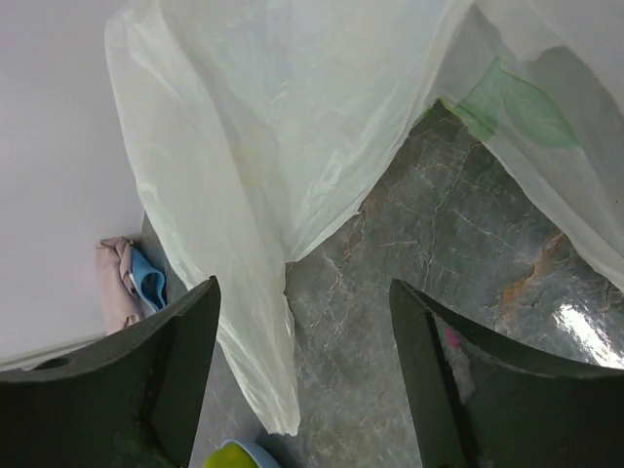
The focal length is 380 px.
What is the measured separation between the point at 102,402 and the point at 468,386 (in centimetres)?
7.1

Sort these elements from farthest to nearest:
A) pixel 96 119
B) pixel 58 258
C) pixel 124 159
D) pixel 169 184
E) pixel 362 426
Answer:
pixel 58 258
pixel 124 159
pixel 96 119
pixel 362 426
pixel 169 184

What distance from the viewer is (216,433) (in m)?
0.518

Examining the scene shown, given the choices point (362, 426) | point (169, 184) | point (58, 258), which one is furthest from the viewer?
point (58, 258)

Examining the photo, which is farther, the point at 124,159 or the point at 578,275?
the point at 124,159

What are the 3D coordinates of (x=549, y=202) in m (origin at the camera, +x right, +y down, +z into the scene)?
(0.097, -0.013, 0.153)

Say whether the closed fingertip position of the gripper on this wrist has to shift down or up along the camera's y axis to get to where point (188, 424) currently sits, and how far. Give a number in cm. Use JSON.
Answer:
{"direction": "down", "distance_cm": 3.5}

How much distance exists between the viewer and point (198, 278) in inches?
8.74

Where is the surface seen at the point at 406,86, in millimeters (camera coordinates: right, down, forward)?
(43, -67, 170)

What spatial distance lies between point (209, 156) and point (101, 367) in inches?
7.69

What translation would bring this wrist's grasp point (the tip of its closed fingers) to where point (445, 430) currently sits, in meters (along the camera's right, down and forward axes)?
(0.035, 0.028, -0.055)

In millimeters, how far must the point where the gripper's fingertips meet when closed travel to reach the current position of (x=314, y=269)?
139

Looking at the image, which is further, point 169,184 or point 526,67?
point 169,184

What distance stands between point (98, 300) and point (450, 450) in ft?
2.923

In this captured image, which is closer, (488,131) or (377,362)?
(488,131)

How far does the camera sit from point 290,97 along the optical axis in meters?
0.240

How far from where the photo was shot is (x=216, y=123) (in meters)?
0.259

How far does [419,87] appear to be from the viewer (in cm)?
16.2

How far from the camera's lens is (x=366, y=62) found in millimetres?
191

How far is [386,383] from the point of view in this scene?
24.3 centimetres

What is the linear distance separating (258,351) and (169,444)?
126 millimetres

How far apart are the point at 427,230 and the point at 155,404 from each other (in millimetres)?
156

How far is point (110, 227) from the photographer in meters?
0.654

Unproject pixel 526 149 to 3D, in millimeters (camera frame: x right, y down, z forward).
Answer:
(90, -36, 157)

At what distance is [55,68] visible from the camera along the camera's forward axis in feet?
1.342

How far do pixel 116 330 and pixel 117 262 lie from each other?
0.115 metres

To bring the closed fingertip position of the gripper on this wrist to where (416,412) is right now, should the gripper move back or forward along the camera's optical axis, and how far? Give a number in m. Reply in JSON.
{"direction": "back", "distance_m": 0.030}
